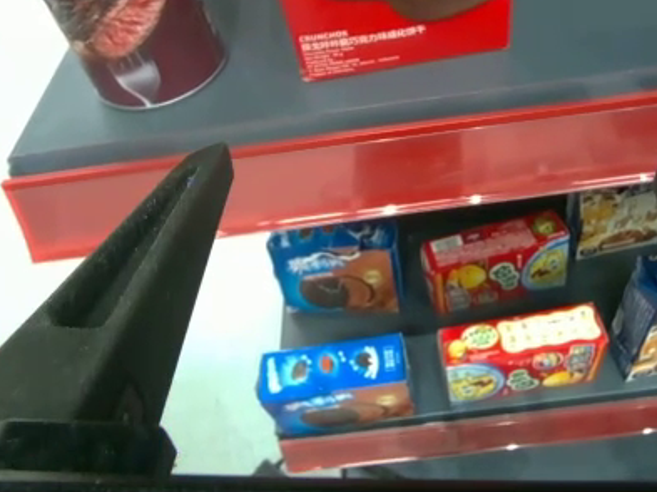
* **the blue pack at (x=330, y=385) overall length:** 0.134m
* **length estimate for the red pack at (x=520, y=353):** 0.147m
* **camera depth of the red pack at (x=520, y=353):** 0.492m
